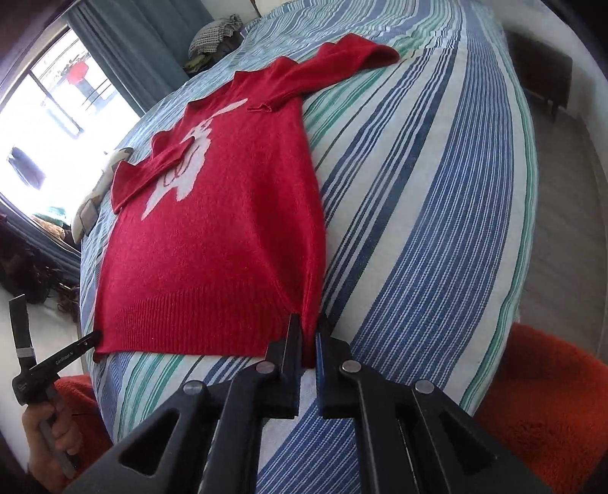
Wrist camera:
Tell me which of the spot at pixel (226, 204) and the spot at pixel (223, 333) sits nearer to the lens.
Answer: the spot at pixel (223, 333)
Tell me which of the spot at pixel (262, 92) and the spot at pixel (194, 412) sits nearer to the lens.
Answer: the spot at pixel (194, 412)
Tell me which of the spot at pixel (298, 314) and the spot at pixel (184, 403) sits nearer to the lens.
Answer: the spot at pixel (184, 403)
